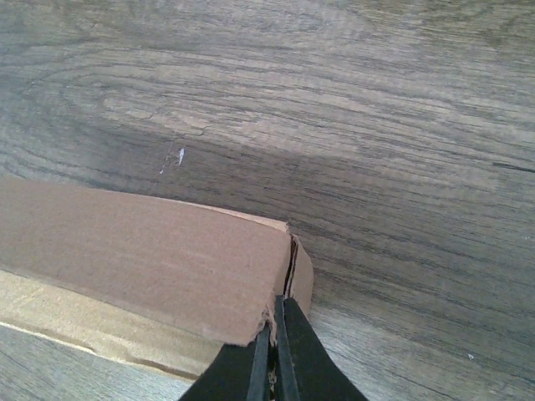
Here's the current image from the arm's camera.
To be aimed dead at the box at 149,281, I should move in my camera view up.
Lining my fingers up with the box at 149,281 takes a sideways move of 0.030 meters left.
